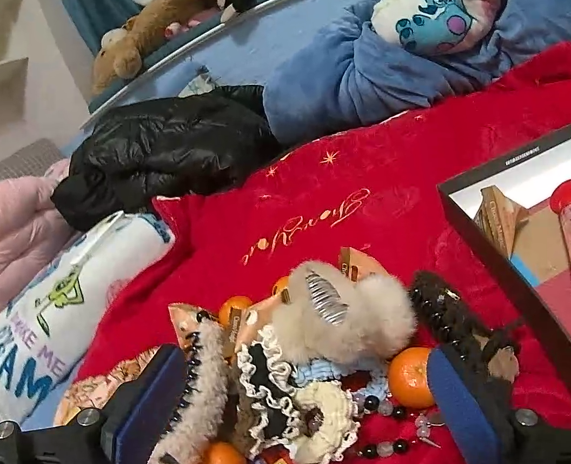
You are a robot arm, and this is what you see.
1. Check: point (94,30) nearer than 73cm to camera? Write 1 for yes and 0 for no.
0
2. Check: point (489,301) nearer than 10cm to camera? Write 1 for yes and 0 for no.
0
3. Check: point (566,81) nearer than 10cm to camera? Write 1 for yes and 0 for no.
0
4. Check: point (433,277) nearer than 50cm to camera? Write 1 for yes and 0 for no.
1
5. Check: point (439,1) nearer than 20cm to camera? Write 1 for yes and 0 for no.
0
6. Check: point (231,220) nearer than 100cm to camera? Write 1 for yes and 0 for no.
1
